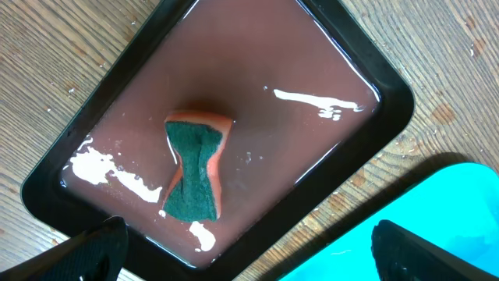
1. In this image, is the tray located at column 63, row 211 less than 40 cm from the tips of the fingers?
yep
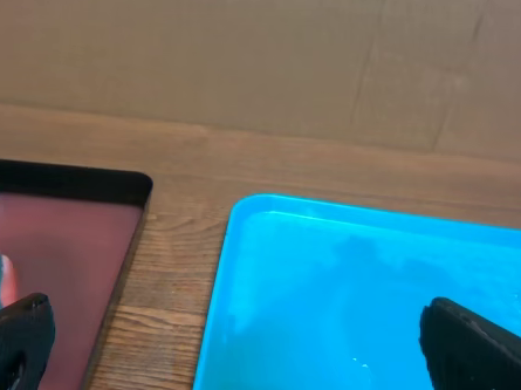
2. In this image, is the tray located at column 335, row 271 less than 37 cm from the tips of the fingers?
yep
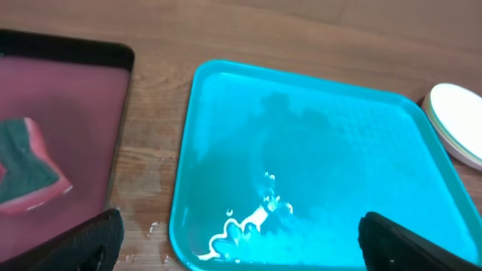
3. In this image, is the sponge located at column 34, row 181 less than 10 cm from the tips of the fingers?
nope
